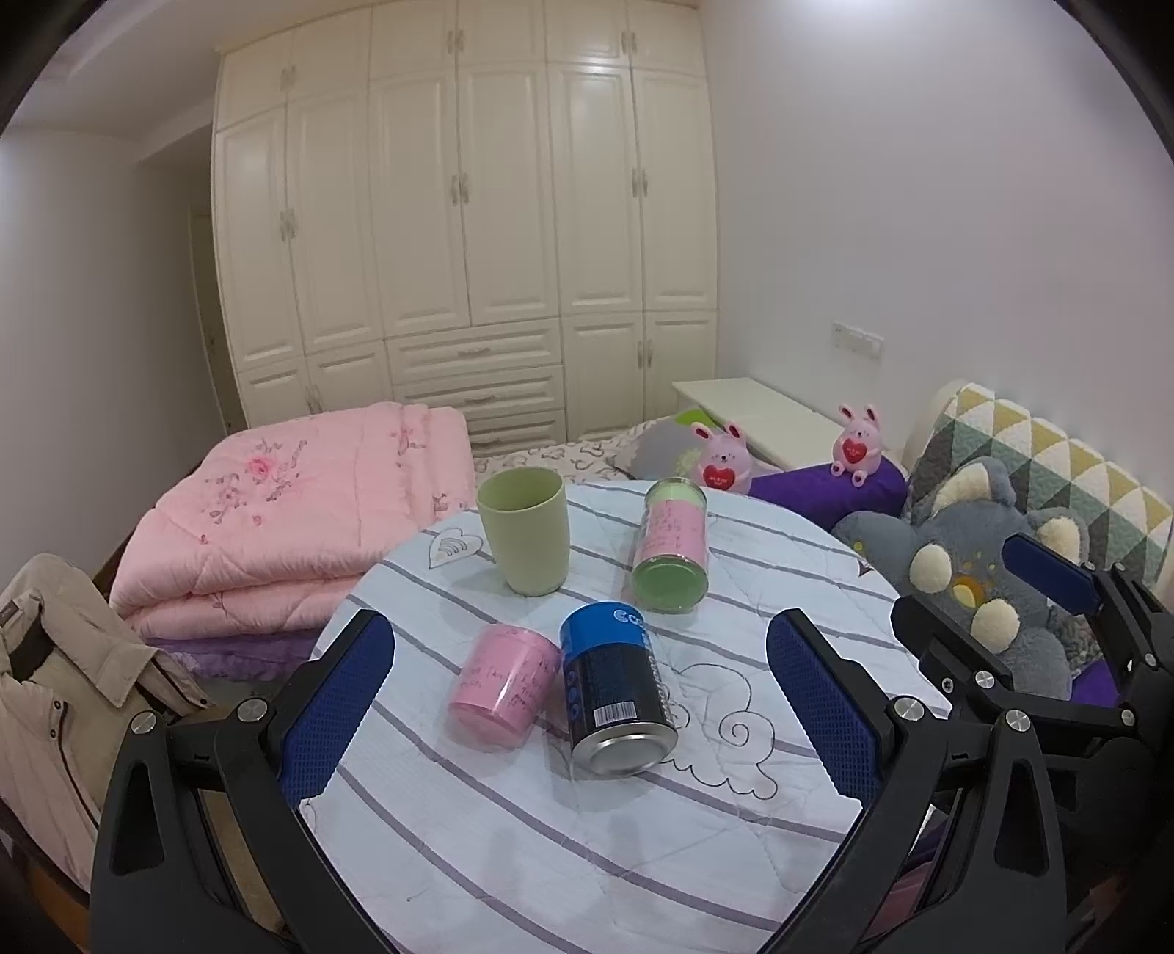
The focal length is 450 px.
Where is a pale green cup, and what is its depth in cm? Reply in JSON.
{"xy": [523, 530], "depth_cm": 36.3}
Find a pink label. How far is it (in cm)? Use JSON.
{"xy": [672, 547], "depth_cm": 36.1}
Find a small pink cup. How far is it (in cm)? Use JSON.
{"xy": [503, 687], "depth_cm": 25.8}
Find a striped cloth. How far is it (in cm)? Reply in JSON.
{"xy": [588, 830], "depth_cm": 21.0}
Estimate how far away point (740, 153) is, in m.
1.49
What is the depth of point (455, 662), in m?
0.34
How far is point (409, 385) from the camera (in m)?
1.90
